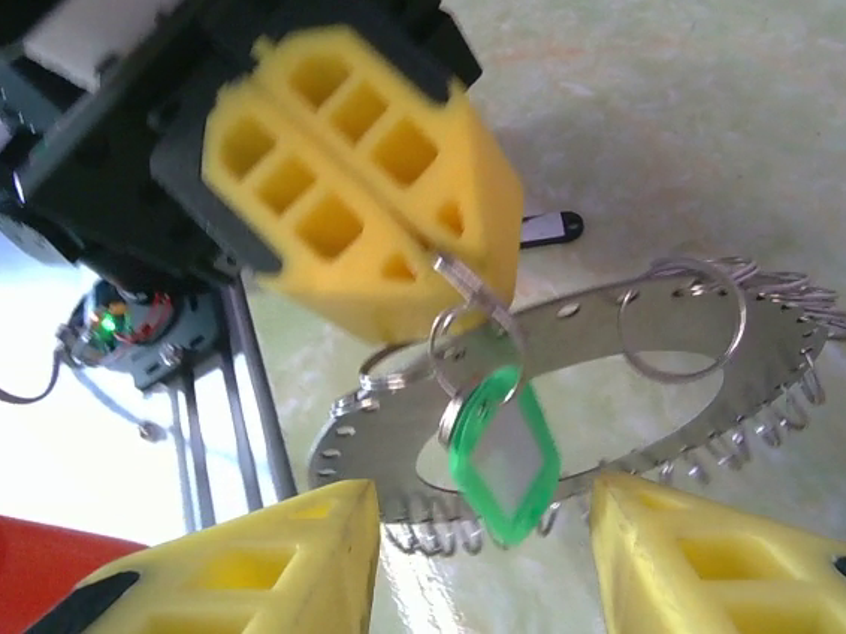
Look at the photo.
**Question:** Teleop check — nudging the hand 400 mm forward, would it still be short of the dark key at (x=541, y=226)? Reply YES or NO.
**Answer:** NO

**Question:** does the gripper need to shift right to line up with the dark key at (x=541, y=226)
Reply YES or NO.
**Answer:** YES

